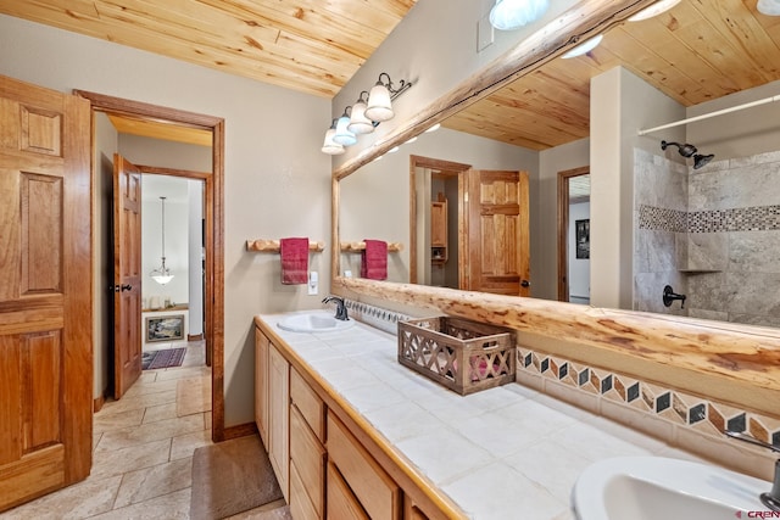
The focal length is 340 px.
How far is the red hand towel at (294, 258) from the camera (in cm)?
236.9
